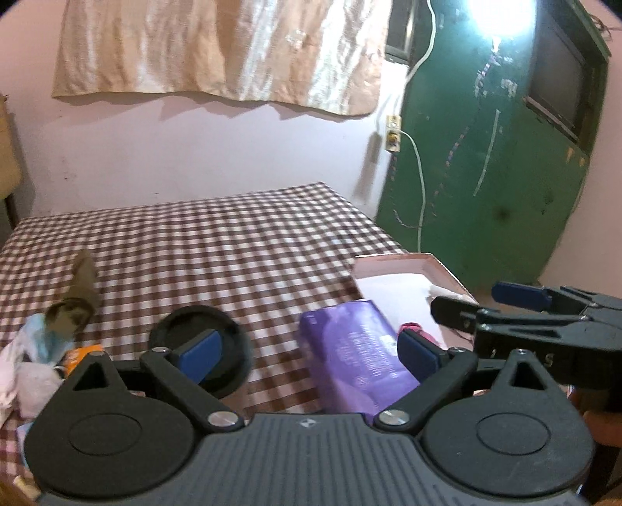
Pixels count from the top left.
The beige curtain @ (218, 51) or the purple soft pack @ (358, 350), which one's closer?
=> The purple soft pack
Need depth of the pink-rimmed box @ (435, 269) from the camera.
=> 43.7 cm
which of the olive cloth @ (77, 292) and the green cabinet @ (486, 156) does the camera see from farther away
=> The green cabinet
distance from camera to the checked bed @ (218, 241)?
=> 44.3 cm
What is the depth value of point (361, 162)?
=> 108.9 cm
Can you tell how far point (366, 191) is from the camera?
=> 115.9 cm
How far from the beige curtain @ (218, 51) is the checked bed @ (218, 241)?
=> 66.7 cm
